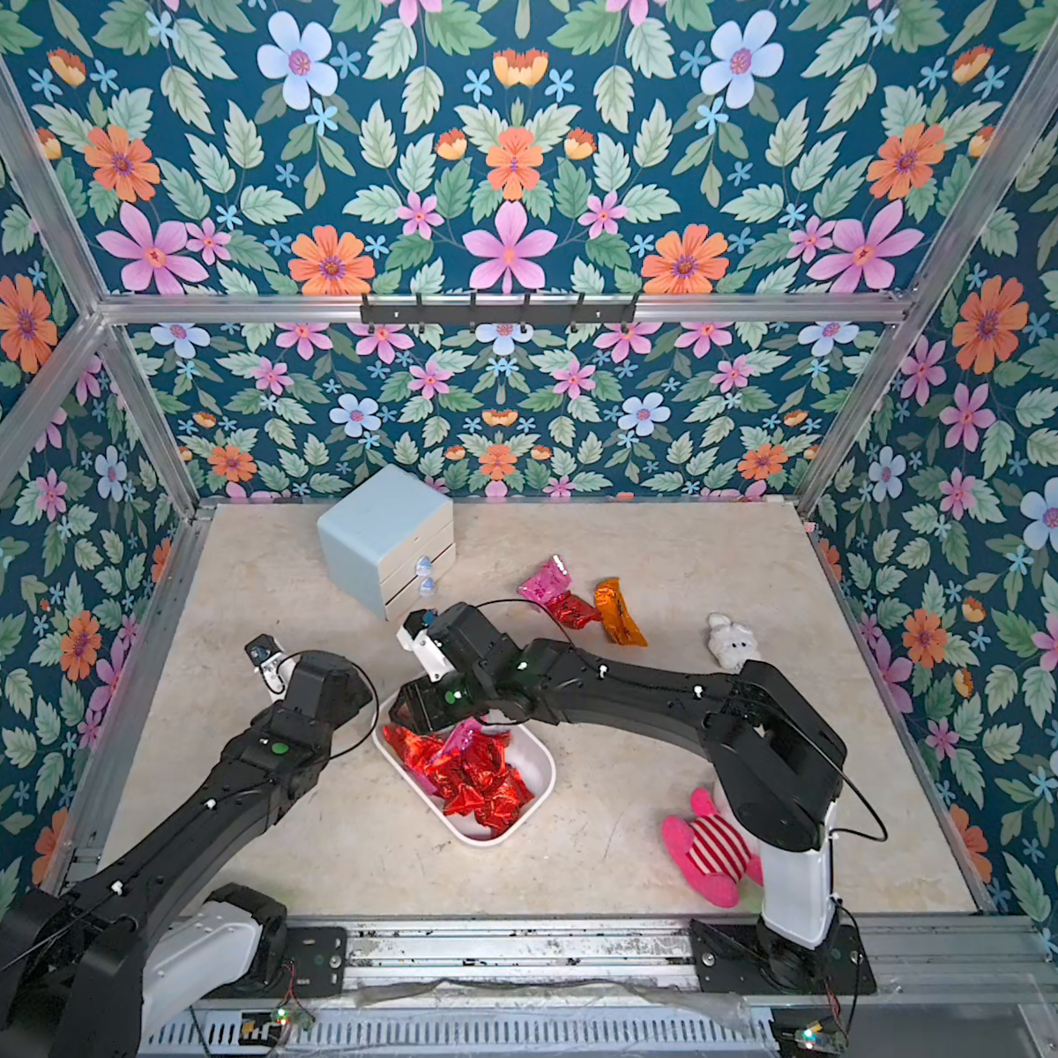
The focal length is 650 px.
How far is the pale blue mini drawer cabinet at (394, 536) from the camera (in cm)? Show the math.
Edge pixels: (349, 582), (440, 491)
True span ≈ 20.2 cm
Span in pixels = √((440 − 349)² + (582 − 491)²) = 129 px
Depth = focal length × true span / span in pixels = 650 × 20.2 / 129 = 101.8 cm
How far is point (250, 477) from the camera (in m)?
1.224
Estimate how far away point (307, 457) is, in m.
1.187
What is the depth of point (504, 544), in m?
1.160
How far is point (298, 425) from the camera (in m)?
1.130
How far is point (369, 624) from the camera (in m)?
1.050
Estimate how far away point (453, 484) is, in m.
1.237
